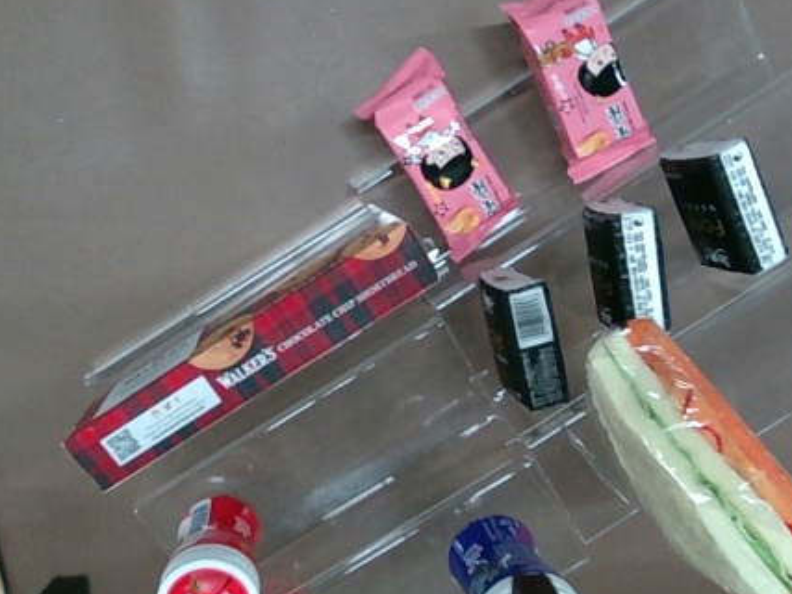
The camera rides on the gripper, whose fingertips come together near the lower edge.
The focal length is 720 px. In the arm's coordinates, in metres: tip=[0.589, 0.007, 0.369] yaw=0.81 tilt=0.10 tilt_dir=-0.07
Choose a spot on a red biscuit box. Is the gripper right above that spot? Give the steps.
Red biscuit box: pixel (251, 368)
Going straight down, the gripper lands at: (310, 336)
Gap right in the image ≈ -0.034 m
Gap up in the image ≈ -0.018 m
Image right, in the arm's axes = (cos(yaw), sin(yaw)) = (cos(0.81), sin(0.81)) = (0.689, 0.724)
Image up, in the arm's axes = (-sin(yaw), cos(yaw)) = (-0.724, 0.689)
Move = gap right × image right + gap up × image up = -0.034 × (0.689, 0.724) + (-0.018) × (-0.724, 0.689) = (-0.010, -0.037) m
Target = tip + move = (0.589, 0.007) + (-0.010, -0.037) = (0.579, -0.030) m
Distance to move = √((-0.010)² + (-0.037)²) = 0.038 m
Lined up (within 0.02 m)? 0.038 ≥ 0.02, so no
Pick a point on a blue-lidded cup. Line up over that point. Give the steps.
Blue-lidded cup: pixel (498, 578)
Going straight down, the gripper lands at: (310, 336)
Gap right in the image ≈ 0.088 m
Gap up in the image ≈ -0.104 m
Image right, in the arm's axes = (cos(yaw), sin(yaw)) = (cos(0.81), sin(0.81)) = (0.689, 0.724)
Image up, in the arm's axes = (-sin(yaw), cos(yaw)) = (-0.724, 0.689)
Move = gap right × image right + gap up × image up = 0.088 × (0.689, 0.724) + (-0.104) × (-0.724, 0.689) = (0.136, -0.008) m
Target = tip + move = (0.589, 0.007) + (0.136, -0.008) = (0.725, -0.001) m
Distance to move = √(0.136² + (-0.008)²) = 0.136 m
Lined up before moving (within 0.02 m)? 0.136 ≥ 0.02, so no
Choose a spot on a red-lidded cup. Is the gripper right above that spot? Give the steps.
Red-lidded cup: pixel (208, 570)
Going straight down, the gripper lands at: (310, 336)
Gap right in the image ≈ -0.057 m
Gap up in the image ≈ -0.112 m
Image right, in the arm's axes = (cos(yaw), sin(yaw)) = (cos(0.81), sin(0.81)) = (0.689, 0.724)
Image up, in the arm's axes = (-sin(yaw), cos(yaw)) = (-0.724, 0.689)
Move = gap right × image right + gap up × image up = -0.057 × (0.689, 0.724) + (-0.112) × (-0.724, 0.689) = (0.042, -0.118) m
Target = tip + move = (0.589, 0.007) + (0.042, -0.118) = (0.631, -0.111) m
Distance to move = √(0.042² + (-0.118)²) = 0.125 m
Lined up (within 0.02 m)? 0.125 ≥ 0.02, so no
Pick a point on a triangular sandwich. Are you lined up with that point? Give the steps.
Triangular sandwich: pixel (709, 463)
Going straight down, the gripper lands at: (310, 336)
Gap right in the image ≈ 0.189 m
Gap up in the image ≈ -0.048 m
Image right, in the arm's axes = (cos(yaw), sin(yaw)) = (cos(0.81), sin(0.81)) = (0.689, 0.724)
Image up, in the arm's axes = (-sin(yaw), cos(yaw)) = (-0.724, 0.689)
Move = gap right × image right + gap up × image up = 0.189 × (0.689, 0.724) + (-0.048) × (-0.724, 0.689) = (0.165, 0.104) m
Target = tip + move = (0.589, 0.007) + (0.165, 0.104) = (0.754, 0.111) m
Distance to move = √(0.165² + 0.104²) = 0.195 m
Lined up (within 0.02 m)? 0.195 ≥ 0.02, so no
